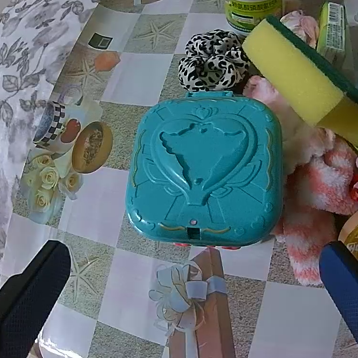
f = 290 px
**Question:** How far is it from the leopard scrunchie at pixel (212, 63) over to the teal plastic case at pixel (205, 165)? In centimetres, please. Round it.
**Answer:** Straight line: 12 cm.

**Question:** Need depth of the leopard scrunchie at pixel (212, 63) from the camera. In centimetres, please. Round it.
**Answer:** Approximately 23 cm.

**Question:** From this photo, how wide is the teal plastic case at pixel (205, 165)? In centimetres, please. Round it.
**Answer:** It measures about 8 cm.

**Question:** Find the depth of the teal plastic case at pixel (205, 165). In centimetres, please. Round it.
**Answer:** 15 cm from the camera.

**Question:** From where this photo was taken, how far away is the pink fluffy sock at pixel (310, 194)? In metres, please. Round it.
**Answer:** Roughly 0.16 m.

